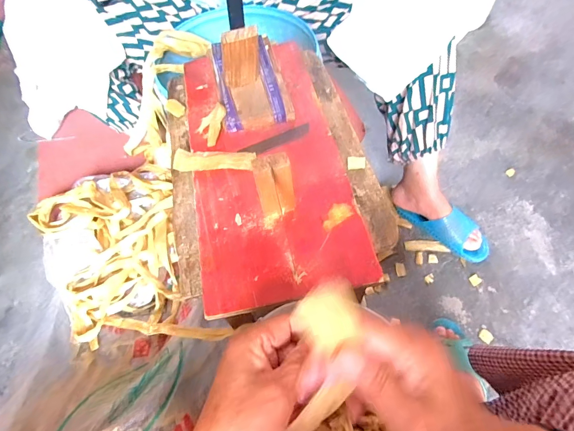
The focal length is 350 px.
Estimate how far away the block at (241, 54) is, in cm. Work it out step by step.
Edges: (238, 28), (243, 86)
Physical size ≈ 6.8 cm
Size in pixels = √((243 − 238)² + (86 − 28)²) = 58 px
Depth = focal length × physical size ÷ size in pixels = 350 × 6.8 ÷ 58 = 41.0 cm
